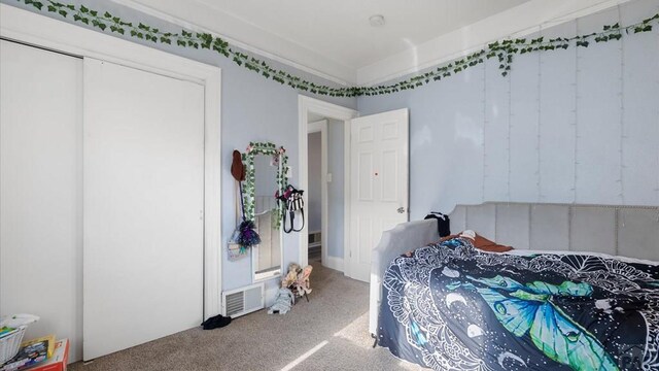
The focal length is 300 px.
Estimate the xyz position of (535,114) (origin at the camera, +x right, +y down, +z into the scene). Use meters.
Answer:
(1.69, -0.58, 2.44)

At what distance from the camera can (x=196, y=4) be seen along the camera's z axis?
239cm

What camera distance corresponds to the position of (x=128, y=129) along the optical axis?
212 cm

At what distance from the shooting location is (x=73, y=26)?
1.90 m

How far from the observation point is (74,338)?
1988 mm

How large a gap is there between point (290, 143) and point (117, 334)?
2.08m

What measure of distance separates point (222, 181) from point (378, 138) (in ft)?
5.89

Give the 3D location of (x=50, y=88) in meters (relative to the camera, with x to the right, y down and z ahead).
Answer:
(-1.77, -0.62, 1.89)

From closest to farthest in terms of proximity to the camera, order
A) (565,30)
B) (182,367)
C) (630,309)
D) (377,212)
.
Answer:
(630,309)
(182,367)
(565,30)
(377,212)

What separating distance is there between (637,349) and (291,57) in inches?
125

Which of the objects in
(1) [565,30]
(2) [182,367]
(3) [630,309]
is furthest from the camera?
(1) [565,30]

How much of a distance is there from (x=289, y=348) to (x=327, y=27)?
273 centimetres

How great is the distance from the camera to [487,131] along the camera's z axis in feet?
8.88

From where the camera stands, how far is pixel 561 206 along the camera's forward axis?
7.54 ft

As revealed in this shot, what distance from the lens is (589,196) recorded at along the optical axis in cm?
222

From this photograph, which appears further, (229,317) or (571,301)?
(229,317)

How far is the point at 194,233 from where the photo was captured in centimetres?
244

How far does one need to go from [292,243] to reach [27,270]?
1.94 meters

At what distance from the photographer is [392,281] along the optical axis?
198 cm

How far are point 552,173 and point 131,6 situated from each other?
11.2 feet

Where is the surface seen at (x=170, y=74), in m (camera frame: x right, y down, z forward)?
(-1.23, -0.86, 2.31)

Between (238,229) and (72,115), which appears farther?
(238,229)

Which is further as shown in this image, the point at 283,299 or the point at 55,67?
the point at 283,299
